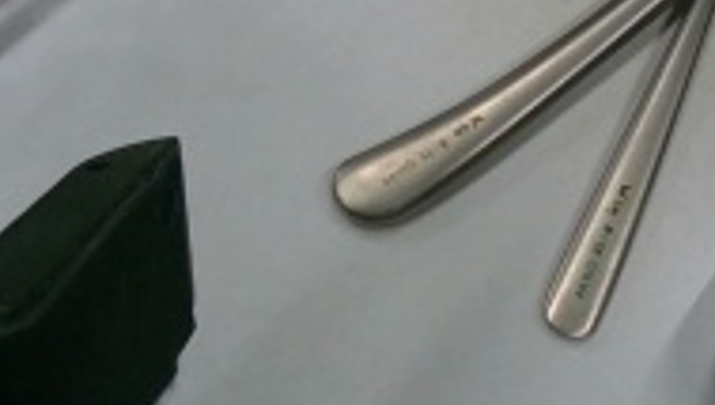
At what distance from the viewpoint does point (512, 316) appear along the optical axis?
0.186 metres

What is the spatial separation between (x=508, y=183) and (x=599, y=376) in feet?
0.160

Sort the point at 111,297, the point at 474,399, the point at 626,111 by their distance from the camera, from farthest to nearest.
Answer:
1. the point at 626,111
2. the point at 474,399
3. the point at 111,297

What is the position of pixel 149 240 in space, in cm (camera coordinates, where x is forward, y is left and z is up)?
(9.0, 2.2, -0.4)

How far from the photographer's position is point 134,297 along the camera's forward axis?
3.39 inches

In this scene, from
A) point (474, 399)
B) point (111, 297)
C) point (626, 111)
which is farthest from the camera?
point (626, 111)

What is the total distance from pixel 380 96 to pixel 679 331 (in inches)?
3.54

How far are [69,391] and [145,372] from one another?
0.016m

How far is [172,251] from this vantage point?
96mm

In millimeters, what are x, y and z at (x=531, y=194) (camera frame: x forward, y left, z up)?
(195, -42, 2)

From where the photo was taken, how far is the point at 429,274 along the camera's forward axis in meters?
0.190

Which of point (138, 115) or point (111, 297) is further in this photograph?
point (138, 115)

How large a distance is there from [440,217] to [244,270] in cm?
4.7

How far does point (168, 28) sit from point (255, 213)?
2.23 inches

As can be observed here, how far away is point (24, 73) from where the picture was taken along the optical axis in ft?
0.696

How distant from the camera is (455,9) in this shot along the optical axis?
0.213 metres

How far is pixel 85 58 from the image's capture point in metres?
0.213

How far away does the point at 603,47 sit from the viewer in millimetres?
205

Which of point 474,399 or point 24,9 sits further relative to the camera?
point 24,9

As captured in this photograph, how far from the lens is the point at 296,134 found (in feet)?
0.668

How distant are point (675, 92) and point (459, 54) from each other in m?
0.056

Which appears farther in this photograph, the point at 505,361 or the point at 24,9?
the point at 24,9

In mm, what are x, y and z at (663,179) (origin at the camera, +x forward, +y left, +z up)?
(195, -75, 5)
